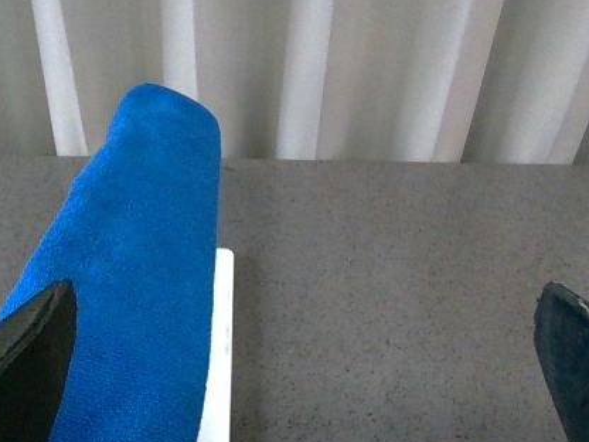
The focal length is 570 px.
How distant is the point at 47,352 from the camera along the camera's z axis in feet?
0.285

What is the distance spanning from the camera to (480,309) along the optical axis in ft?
1.731

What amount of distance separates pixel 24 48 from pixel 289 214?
0.374 meters

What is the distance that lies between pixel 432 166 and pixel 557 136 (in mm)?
162

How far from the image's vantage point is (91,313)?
256 mm

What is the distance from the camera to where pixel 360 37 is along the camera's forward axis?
648 millimetres

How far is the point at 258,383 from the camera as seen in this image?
43.4 cm

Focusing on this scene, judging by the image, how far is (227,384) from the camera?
42.8 cm

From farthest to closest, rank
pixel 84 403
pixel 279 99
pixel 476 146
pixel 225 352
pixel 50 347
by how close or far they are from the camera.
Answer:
pixel 476 146 → pixel 279 99 → pixel 225 352 → pixel 84 403 → pixel 50 347

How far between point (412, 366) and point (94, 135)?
1.510 feet

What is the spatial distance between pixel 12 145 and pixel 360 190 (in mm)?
460

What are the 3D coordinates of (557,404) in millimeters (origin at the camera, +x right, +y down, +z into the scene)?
(44, 31, 100)

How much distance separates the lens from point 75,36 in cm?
59.9

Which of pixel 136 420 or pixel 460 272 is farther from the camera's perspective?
pixel 460 272

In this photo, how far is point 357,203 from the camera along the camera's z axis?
0.656 meters

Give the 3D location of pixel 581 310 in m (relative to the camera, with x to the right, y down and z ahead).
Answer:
(0.046, 0.014, 0.095)

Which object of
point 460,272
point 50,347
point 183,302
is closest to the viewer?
point 50,347

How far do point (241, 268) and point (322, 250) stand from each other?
8.7 centimetres

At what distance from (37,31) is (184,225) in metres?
0.411

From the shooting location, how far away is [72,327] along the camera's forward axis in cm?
10.0

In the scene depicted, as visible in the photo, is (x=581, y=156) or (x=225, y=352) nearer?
(x=225, y=352)

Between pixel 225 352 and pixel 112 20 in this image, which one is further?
pixel 112 20

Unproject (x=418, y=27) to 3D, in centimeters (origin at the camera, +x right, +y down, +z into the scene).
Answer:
(14.6, -23.0, 67.0)
